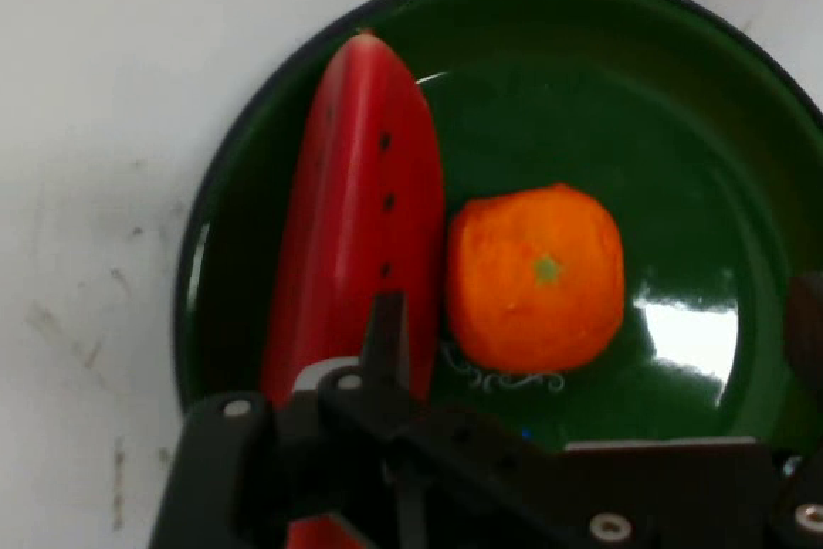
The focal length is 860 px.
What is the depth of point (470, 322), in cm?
24.2
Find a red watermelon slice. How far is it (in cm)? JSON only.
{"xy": [356, 250], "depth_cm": 21.2}
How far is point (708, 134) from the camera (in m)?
0.281
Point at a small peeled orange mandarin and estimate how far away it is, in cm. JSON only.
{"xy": [537, 277], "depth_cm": 23.7}
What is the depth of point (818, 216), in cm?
27.4
